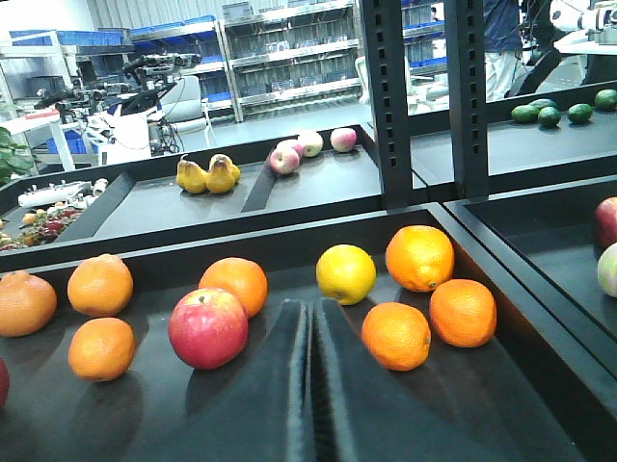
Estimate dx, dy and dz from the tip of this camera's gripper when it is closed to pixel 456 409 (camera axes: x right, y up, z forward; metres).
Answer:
(0.144, -0.159, 0.343)

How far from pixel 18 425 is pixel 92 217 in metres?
0.68

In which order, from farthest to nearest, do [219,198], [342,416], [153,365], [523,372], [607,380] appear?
[219,198] > [153,365] > [523,372] > [607,380] > [342,416]

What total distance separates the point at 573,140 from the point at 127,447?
1135 millimetres

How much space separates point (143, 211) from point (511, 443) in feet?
3.33

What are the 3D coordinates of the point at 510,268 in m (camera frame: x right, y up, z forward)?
(0.248, -0.065, 0.584)

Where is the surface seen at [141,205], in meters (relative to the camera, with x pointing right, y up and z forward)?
(-0.438, 0.025, 1.258)

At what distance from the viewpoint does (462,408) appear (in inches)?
18.24

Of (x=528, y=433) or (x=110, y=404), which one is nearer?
(x=528, y=433)

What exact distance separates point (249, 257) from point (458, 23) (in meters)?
0.48

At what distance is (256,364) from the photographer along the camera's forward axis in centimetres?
8.6

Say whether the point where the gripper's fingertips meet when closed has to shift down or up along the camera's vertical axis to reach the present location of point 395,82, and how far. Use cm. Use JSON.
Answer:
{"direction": "up", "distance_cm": 23.5}

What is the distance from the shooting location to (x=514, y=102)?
4.509 feet

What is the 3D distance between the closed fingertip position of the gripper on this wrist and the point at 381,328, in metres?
0.41

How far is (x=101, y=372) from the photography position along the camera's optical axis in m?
0.58

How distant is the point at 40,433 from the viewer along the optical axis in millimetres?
539

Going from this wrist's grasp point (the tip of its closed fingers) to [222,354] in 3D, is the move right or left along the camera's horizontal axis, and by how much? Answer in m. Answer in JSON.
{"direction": "left", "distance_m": 0.098}

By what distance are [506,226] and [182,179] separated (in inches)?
32.11

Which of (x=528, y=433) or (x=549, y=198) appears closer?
(x=528, y=433)

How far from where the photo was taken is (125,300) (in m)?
0.76

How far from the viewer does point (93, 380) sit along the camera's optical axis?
59.6 cm

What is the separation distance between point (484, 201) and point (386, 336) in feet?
1.27

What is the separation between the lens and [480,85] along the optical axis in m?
0.72

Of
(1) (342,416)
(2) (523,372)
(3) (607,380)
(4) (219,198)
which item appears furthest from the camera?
(4) (219,198)

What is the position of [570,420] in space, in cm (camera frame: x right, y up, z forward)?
(22.7, -17.8, 41.3)

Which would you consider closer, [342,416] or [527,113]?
[342,416]

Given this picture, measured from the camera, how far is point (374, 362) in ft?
0.29
